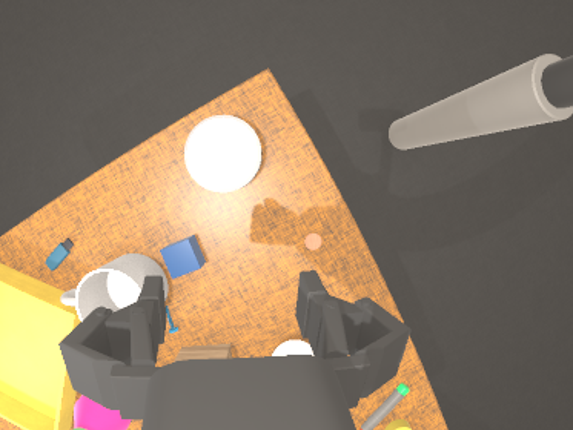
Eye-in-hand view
sensor-to-mug at pixel (112, 284) distance	18.1in
the block at pixel (183, 257) camera distance	16.8in
distant one of pixel (251, 62), the plug at pixel (59, 254)	pixel (251, 62)
measured depth of the bin at pixel (16, 349)	18.4in
distance camera to the coin at pixel (312, 241)	18.3in
pixel (8, 171) z distance from camera	43.6in
